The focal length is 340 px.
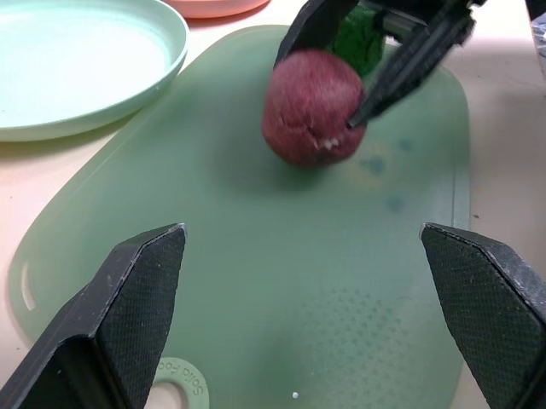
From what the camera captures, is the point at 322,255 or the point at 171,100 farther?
the point at 171,100

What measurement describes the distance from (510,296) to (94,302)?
0.261ft

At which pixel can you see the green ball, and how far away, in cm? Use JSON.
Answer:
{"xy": [357, 39], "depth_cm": 22.9}

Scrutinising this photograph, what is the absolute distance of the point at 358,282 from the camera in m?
0.163

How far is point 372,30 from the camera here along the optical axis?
0.225 meters

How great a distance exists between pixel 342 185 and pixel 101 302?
0.159 meters

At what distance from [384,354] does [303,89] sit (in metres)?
0.128

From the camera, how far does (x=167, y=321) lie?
0.081 metres

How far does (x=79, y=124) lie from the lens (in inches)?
7.96

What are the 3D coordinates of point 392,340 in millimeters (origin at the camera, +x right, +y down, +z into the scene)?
(52, 60, 147)

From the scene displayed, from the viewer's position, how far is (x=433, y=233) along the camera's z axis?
94 millimetres

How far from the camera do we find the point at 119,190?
0.627ft

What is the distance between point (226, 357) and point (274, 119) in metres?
0.116

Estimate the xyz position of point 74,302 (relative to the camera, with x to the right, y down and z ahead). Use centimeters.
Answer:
(-3.7, 1.8, 6.2)

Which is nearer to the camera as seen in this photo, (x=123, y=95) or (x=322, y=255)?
(x=322, y=255)

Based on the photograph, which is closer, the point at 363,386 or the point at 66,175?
the point at 363,386

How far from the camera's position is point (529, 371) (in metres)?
0.061

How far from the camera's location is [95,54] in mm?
277
